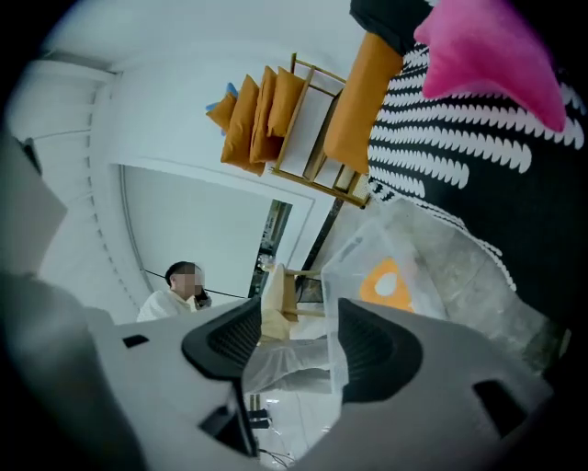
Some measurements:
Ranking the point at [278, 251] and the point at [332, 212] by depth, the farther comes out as the point at [278, 251].
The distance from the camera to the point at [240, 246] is 1.6 m.
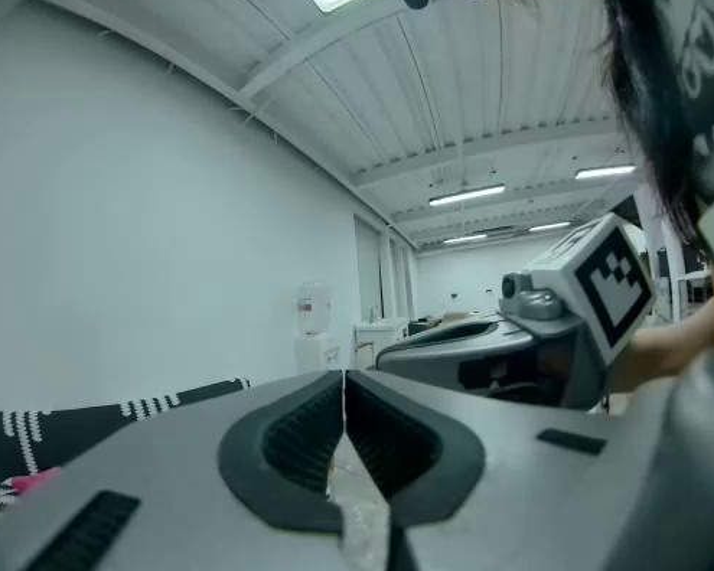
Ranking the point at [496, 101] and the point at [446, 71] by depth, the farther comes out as the point at [496, 101].
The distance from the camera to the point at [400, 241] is 4.9 m.
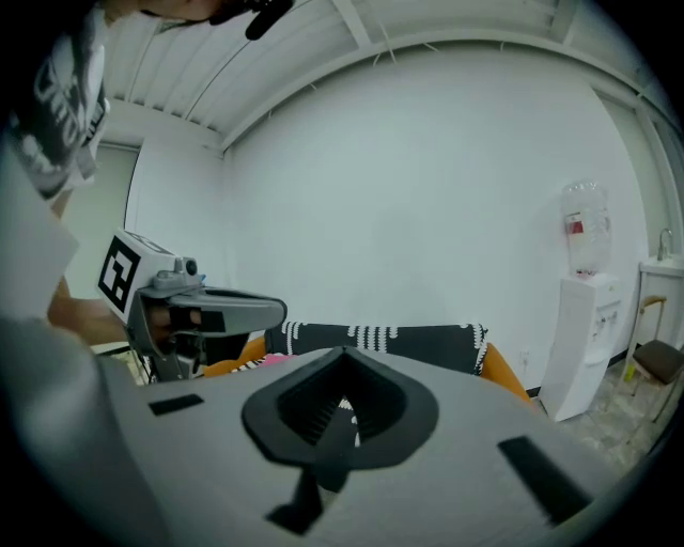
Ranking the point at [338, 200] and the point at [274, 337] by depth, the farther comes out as the point at [274, 337].
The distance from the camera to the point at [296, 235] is 1.2 m.
